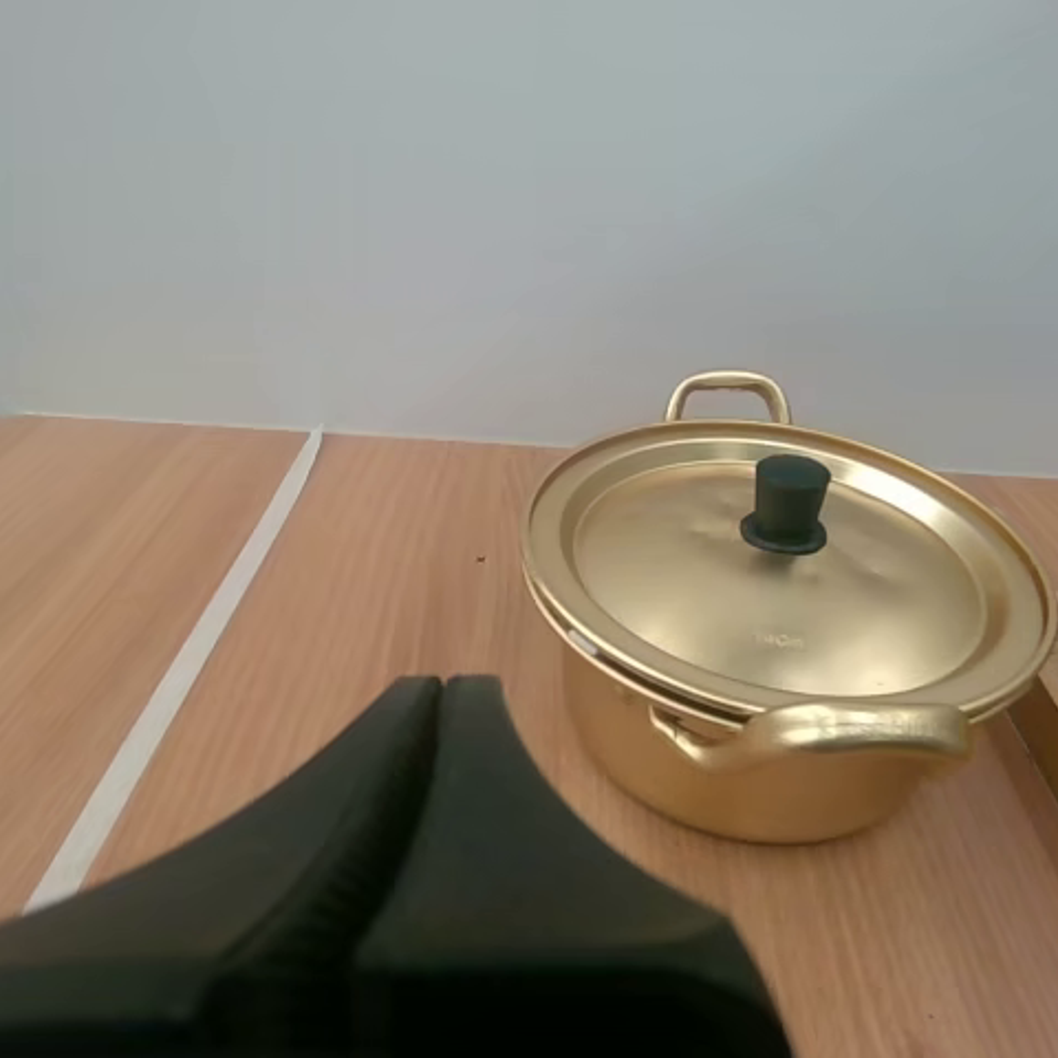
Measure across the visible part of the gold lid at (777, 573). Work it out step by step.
Physical span ≈ 16.8 cm
Edges: (573, 457), (1004, 702)
Span in pixels = sqrt((1004 - 573)^2 + (702 - 457)^2) = 496 px
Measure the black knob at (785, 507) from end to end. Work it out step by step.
Physical span ≈ 3.2 cm
Edges: (782, 551), (789, 454)
Span in pixels = sqrt((789 - 782)^2 + (551 - 454)^2) = 97 px
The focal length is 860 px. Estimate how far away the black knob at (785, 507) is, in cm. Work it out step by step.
Depth = focal length * physical span / span in pixels = 860 * 3.2 / 97 = 28.4 cm
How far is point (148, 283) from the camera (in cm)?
45.1
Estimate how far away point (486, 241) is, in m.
0.433
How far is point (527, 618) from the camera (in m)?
0.363
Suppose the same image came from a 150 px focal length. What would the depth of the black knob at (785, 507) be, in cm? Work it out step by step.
Depth = focal length * physical span / span in pixels = 150 * 3.2 / 97 = 4.9 cm
